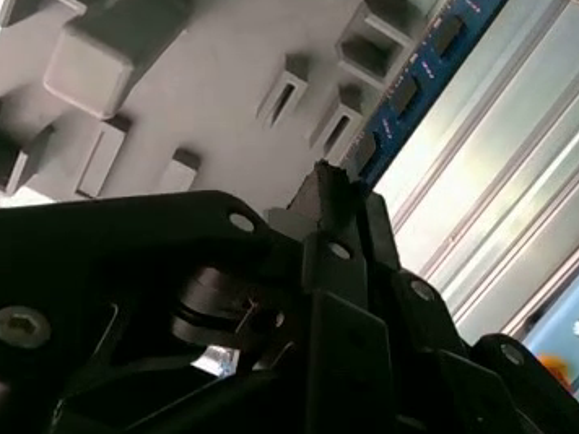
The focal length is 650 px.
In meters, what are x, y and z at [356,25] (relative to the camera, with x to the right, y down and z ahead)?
(0.036, -0.103, 0.352)

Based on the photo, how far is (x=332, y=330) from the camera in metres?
0.09

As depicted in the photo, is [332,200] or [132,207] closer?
[132,207]

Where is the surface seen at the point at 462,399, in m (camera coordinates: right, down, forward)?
(0.025, 0.027, 0.092)

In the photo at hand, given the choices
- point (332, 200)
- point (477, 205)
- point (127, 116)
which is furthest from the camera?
point (477, 205)

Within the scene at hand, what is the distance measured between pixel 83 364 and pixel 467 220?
0.37 metres

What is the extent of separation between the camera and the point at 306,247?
12.7 cm

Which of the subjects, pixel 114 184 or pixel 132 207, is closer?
pixel 132 207

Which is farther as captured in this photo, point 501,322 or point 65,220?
point 501,322

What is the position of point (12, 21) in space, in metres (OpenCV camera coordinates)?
(-0.143, -0.100, 0.338)

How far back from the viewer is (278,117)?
1.213 feet

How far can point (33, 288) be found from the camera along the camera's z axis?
0.269ft

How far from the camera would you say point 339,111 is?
1.192ft

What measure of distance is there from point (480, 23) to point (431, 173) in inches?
10.41

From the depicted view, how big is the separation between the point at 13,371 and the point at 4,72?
1.169 feet

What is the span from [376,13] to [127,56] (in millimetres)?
141

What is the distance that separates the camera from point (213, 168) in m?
0.41

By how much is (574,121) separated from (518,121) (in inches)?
1.34

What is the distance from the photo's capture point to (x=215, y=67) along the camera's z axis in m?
0.38

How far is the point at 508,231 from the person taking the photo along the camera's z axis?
42.5cm

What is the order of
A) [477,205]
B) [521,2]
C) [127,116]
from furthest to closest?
[477,205] > [127,116] > [521,2]

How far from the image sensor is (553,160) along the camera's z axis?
40.0 cm

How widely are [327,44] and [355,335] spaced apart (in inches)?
11.70
